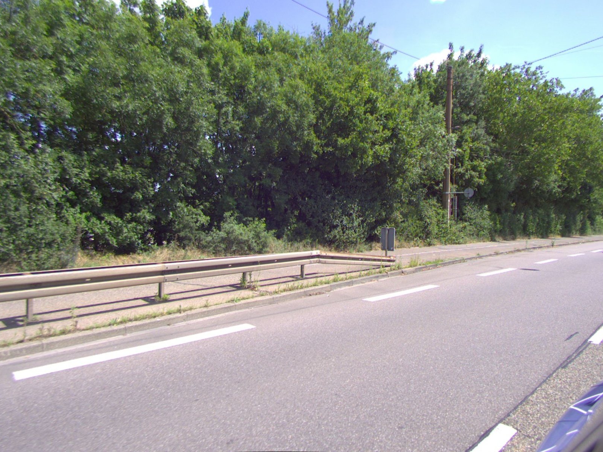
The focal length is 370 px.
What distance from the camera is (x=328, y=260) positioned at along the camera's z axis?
9779 millimetres

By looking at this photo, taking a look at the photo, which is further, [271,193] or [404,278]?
[271,193]

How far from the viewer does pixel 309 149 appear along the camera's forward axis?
1388 cm

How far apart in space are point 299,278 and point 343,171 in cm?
665

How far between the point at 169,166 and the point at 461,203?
23.0 meters

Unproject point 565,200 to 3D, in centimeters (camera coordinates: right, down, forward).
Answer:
(3099, -285, 4580)

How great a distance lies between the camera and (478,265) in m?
14.2

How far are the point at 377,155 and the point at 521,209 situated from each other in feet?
88.1

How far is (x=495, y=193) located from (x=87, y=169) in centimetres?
3151

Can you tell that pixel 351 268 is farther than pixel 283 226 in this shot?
No

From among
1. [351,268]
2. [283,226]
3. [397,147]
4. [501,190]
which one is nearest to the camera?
[351,268]

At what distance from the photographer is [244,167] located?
1364 centimetres

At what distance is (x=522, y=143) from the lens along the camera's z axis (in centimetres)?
3613

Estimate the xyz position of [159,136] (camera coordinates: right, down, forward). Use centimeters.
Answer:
(-436, -262, 1120)

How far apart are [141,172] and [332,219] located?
7796mm

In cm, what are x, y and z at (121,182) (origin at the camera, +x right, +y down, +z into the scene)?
(-489, -115, 990)

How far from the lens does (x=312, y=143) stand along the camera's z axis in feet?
45.0

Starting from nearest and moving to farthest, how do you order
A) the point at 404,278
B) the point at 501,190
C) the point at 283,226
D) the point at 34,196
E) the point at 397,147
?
the point at 34,196 → the point at 404,278 → the point at 283,226 → the point at 397,147 → the point at 501,190

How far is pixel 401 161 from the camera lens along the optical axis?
18.5 m

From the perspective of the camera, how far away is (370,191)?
18661mm

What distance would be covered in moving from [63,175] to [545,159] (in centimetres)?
3784

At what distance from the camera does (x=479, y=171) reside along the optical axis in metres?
27.5

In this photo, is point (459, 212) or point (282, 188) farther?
point (459, 212)
